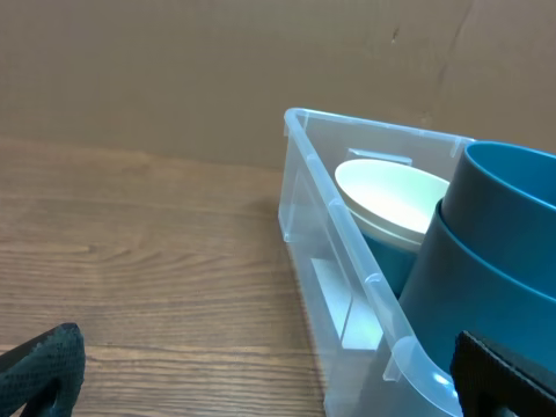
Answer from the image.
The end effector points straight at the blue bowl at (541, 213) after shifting 10 centimetres to the right and 1 centimetre up.
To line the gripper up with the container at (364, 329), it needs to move 6 centimetres to the right.
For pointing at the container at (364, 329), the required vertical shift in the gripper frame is down.
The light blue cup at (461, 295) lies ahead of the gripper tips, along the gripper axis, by 6 centimetres.
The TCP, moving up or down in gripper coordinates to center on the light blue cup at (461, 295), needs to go 3 centimetres down.
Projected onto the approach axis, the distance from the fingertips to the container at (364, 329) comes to 10 centimetres.
